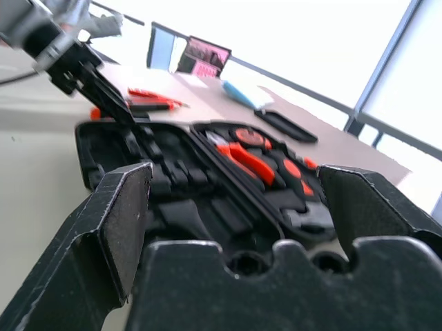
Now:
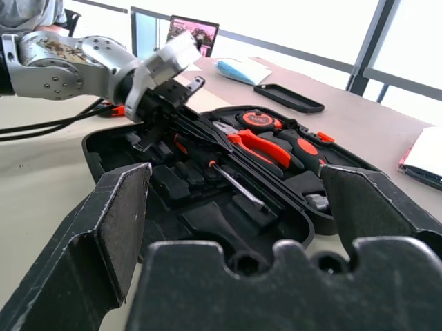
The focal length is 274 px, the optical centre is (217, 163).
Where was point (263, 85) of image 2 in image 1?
[263, 111]
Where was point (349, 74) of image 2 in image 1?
[348, 117]
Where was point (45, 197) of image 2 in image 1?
[30, 171]
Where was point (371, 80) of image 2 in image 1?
[366, 125]
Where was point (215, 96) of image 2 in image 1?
[214, 110]
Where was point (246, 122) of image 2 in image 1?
[237, 137]
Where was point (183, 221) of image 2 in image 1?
[158, 214]
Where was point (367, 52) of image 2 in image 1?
[366, 98]
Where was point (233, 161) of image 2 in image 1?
[218, 169]
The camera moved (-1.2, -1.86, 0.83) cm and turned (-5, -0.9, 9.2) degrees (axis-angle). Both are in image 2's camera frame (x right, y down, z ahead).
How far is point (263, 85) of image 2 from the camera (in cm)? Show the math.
Match in image 1: (263, 111)
Lens distortion: small
With the camera's turn undone = (263, 111) rotated by (5, 0.9, -9.2) degrees = (257, 78)
Disparity in y = 78 - 85 = -7 px, too small to triangulate
Depth ~ 64.2 cm
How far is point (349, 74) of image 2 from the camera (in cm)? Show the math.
Match in image 1: (348, 117)
Lens distortion: small
With the camera's turn undone = (348, 117) rotated by (5, 0.9, -9.2) degrees = (345, 70)
Disparity in x = 345 - 349 = -4 px, too small to triangulate
Depth ~ 89.3 cm
